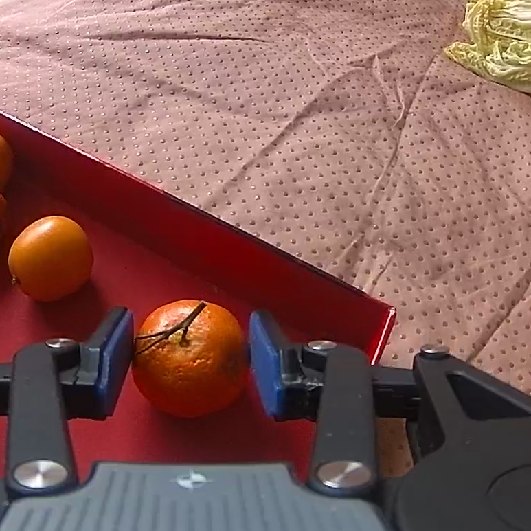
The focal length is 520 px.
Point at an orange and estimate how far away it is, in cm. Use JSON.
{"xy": [188, 367], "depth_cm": 12.7}
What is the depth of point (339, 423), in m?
0.069
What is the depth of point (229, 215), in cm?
22.9
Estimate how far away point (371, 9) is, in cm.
36.3
